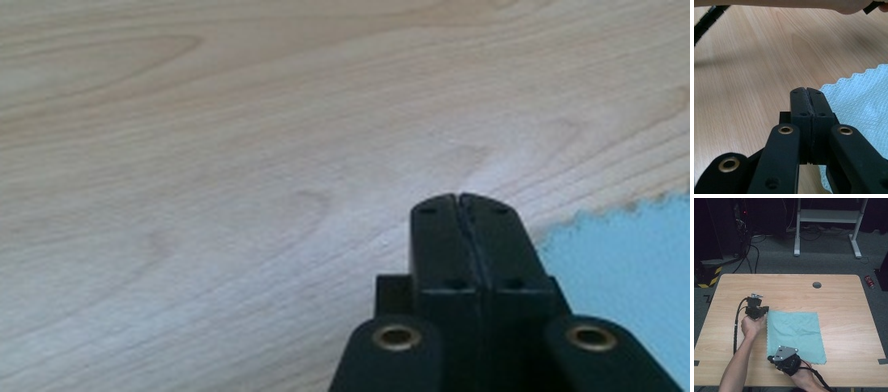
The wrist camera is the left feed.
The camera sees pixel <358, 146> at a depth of 0.170 m.
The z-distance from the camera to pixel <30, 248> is 0.147 m.
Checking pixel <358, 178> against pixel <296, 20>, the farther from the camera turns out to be pixel <296, 20>.
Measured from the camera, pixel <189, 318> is 0.142 m away.
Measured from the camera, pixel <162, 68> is 0.176 m away.
